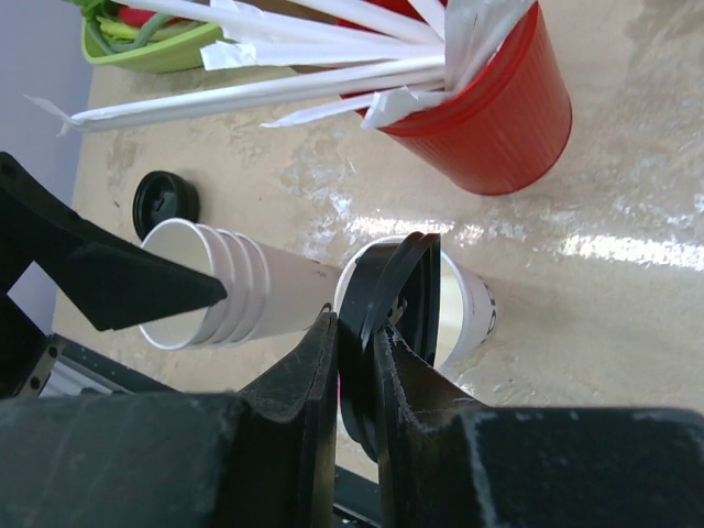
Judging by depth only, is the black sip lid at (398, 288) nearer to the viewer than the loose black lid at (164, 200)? yes
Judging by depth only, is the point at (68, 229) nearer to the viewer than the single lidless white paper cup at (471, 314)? yes
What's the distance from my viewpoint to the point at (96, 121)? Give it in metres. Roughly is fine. 0.22 m
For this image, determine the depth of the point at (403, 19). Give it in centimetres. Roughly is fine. 24 cm
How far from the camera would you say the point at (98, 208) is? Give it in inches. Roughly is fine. 27 in
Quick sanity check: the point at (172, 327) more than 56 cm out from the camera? no
